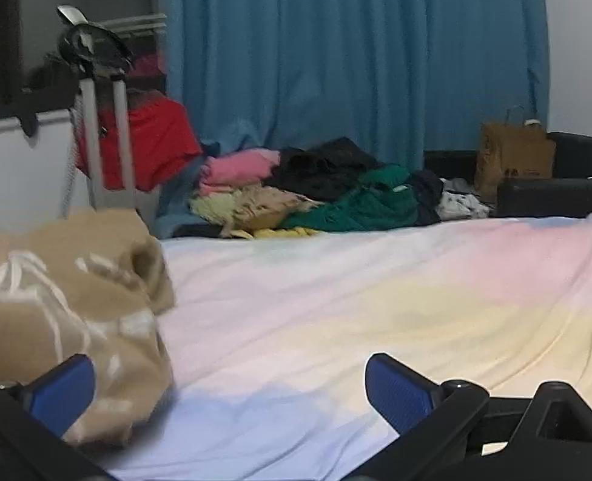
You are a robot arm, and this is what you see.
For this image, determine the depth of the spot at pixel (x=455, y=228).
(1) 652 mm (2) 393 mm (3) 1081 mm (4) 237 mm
(1)
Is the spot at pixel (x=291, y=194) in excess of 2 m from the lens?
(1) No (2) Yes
(1)
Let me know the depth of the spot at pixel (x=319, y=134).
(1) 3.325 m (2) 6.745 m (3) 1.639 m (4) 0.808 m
(3)
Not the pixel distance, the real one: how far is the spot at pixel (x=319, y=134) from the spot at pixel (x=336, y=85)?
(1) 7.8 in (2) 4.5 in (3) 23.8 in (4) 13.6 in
(1)
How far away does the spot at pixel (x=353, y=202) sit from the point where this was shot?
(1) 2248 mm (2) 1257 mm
(2)
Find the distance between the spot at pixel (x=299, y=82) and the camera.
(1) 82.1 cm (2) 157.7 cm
(2)
